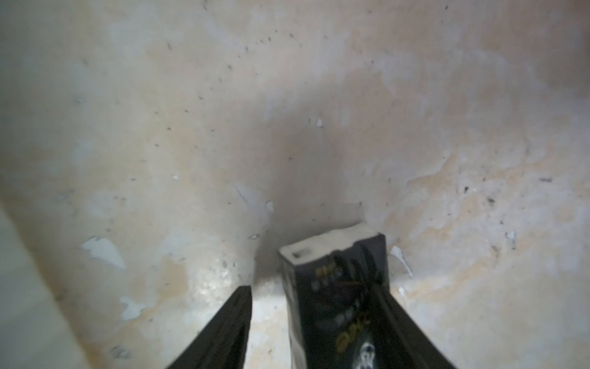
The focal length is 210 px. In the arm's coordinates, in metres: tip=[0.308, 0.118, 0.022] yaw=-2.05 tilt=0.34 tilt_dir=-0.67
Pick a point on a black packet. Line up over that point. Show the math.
Black packet: pixel (332, 265)
Where the gripper would land: (302, 298)
Error right in the picture ~ 0.010 m
Error up in the picture ~ 0.021 m
Picture right, in the arm's axes = (cos(yaw), sin(yaw)) = (cos(-2.05), sin(-2.05)) = (-0.461, -0.887)
Picture up, in the arm's axes = (-sin(yaw), cos(yaw)) = (0.887, -0.461)
Move = error right * picture right + error up * picture up = 0.010 * (-0.461, -0.887) + 0.021 * (0.887, -0.461) = (0.014, -0.019) m
Goal = tip + move = (0.308, 0.118) + (0.014, -0.019) = (0.322, 0.099) m
Length of the move = sqrt(0.014**2 + (-0.019)**2) = 0.024 m
Lined up before moving (within 0.02 m)? 0.024 >= 0.02, so no
